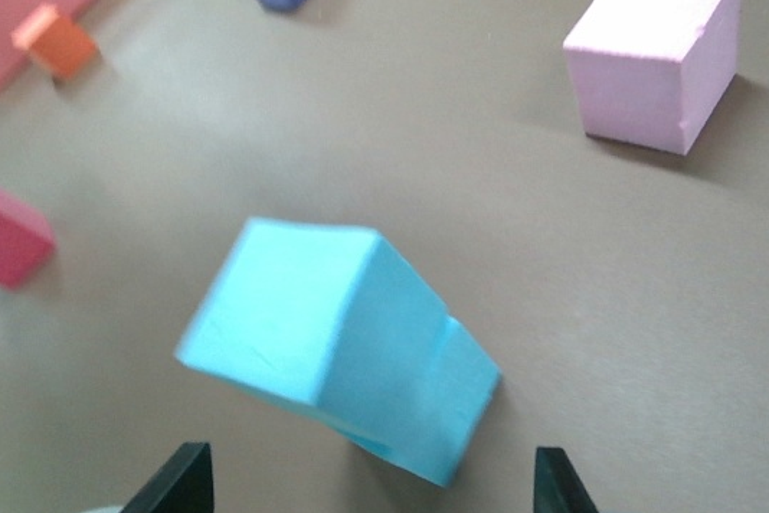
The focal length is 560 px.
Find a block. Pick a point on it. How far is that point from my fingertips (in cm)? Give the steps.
Where the fingertips would meet: at (378, 458), depth: about 16.4 cm
Block: at (653, 45), depth: about 25.4 cm
Forward = object depth - fingertip depth = 25.4 - 16.4 = 9.0 cm
Right of the fingertips: about 12.0 cm
Down from the fingertips: about -15.6 cm
Total distance = sqrt(forward^2 + right^2 + down^2) = sqrt(9.0^2 + 12.0^2 + (-15.6)^2) = 21.6 cm
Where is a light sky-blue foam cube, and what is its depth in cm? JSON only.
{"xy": [317, 319], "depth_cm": 16.7}
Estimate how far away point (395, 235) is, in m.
0.345
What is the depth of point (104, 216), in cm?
50.8
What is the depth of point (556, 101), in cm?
34.6
